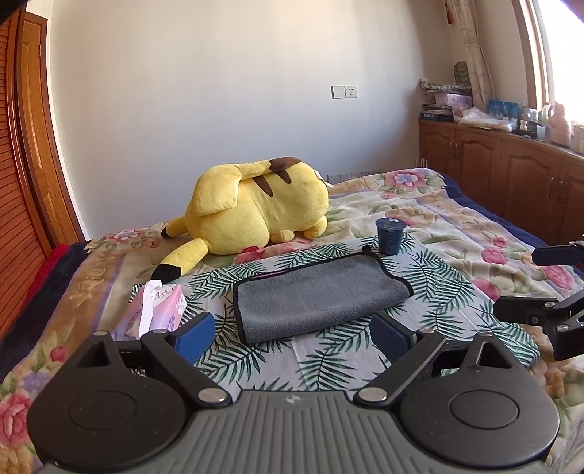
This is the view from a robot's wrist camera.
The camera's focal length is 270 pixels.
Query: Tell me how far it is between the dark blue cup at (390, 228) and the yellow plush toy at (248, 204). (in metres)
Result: 0.333
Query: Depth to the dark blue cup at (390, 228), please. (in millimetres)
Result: 532
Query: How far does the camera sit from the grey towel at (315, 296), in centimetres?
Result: 45.0
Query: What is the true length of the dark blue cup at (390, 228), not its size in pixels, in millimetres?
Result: 81
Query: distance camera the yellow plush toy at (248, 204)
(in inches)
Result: 25.3
